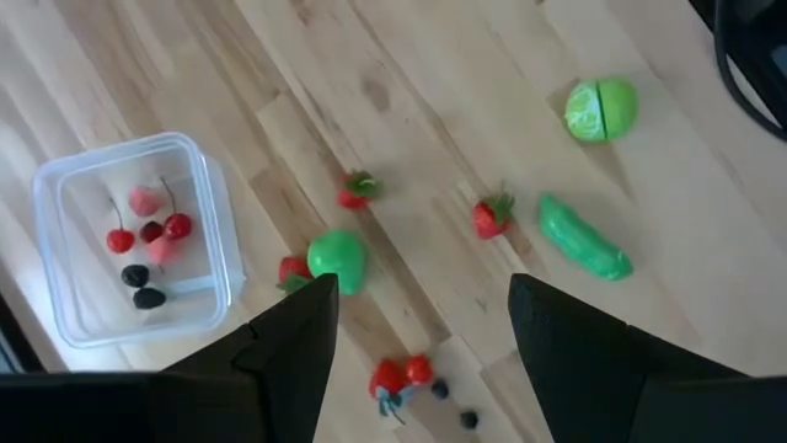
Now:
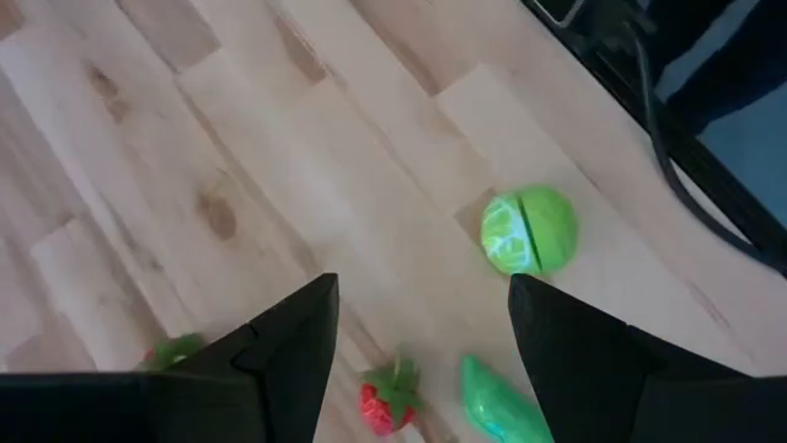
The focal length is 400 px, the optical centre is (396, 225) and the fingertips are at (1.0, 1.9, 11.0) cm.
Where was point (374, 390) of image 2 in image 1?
[485, 205]
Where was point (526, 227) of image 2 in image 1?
[600, 105]
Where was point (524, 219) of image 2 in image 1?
[599, 100]
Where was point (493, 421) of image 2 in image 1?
[559, 231]
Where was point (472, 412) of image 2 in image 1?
[546, 228]
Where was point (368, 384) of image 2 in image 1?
[479, 204]
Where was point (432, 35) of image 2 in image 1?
out of view
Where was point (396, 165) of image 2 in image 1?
[506, 59]
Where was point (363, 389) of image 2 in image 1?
[476, 207]
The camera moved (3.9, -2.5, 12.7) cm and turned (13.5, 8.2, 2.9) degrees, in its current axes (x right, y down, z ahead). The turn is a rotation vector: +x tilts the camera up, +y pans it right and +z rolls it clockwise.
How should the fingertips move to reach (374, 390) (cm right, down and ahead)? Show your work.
Match in image 1: (485, 205)
Lens distortion: small
Without the rotation = (485, 205) rotated by (-13.5, -8.2, -2.9) degrees = (428, 297)
Parallax in y = 297 - 390 = -93 px
Pixels from centre = 297 - 225 = 72 px
Depth = (focal length × move down - pixels from centre × move ahead) / parallax = (400 × (-2.5) - 72 × 12.7) / (-93) = (-1000 - 914.4) / (-93) = -1914.4 / (-93) = 20.6 cm
Right of the camera = (x - centre x) × depth / focal length = (374 - 396) × 20.6 / 400 = -1.1 cm
Down from the camera = (y - centre y) × depth / focal length = (390 - 225) × 20.6 / 400 = 8.5 cm
From the fingertips = (right, down, depth) - fingertips = (-1.1, 8.5, 20.6) - (1.0, 1.9, 11.0) = (-2.1, 6.6, 9.6) cm
Between the fingers? no
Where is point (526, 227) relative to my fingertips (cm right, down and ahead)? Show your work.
Match in image 1: (600, 105)
Lens distortion: small, but the parallax is too slight for a reliable depth
Estimated depth ≈ 20.7 cm
Right of the camera = (x - centre x) × depth / focal length = (526 - 396) × 20.7 / 400 = 6.7 cm
Down from the camera = (y - centre y) × depth / focal length = (227 - 225) × 20.7 / 400 = 0.1 cm
From the fingertips = (right, down, depth) - fingertips = (6.7, 0.1, 20.7) - (1.0, 1.9, 11.0) = (5.7, -1.8, 9.7) cm
Between the fingers? no
